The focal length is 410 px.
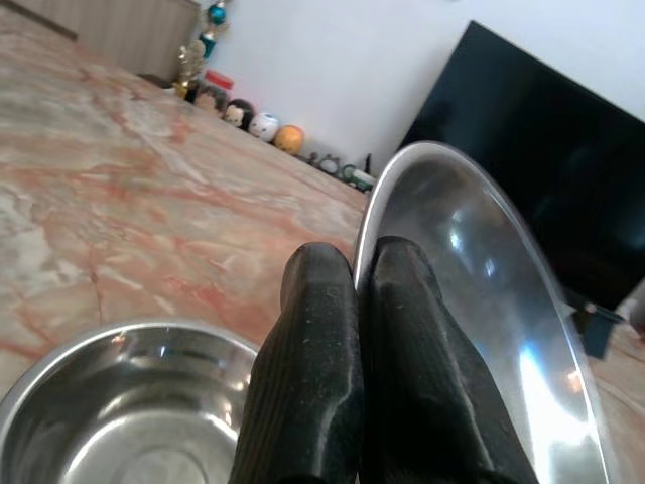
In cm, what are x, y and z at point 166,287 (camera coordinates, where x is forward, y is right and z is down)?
(33.3, -13.1, 3.6)

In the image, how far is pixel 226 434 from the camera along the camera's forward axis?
22.6cm

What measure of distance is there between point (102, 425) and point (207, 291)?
0.161 metres

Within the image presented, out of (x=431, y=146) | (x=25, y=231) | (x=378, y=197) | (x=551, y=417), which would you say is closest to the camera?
(x=378, y=197)

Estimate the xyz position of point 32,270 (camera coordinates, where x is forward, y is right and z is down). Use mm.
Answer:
(282, -205, 19)

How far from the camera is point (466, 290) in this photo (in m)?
0.196

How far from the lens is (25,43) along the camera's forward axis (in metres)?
0.706

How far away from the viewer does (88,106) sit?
23.16 inches

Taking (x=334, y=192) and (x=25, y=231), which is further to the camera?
(x=334, y=192)

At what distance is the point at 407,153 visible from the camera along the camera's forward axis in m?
0.133

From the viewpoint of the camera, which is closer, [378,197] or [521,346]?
[378,197]

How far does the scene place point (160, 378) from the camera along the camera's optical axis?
225 mm

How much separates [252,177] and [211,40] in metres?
1.024

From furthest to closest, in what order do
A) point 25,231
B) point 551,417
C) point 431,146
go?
1. point 25,231
2. point 551,417
3. point 431,146

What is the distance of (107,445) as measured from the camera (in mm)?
199

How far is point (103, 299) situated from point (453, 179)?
253 mm

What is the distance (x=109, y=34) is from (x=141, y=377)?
1.105 metres

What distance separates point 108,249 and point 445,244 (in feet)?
0.927

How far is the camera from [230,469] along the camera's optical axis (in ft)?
0.705

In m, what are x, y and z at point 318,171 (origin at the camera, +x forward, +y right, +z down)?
(0.890, -0.016, -0.156)

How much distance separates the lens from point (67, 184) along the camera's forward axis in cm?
39.3

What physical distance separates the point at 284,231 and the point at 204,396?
325 millimetres

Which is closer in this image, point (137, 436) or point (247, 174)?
point (137, 436)
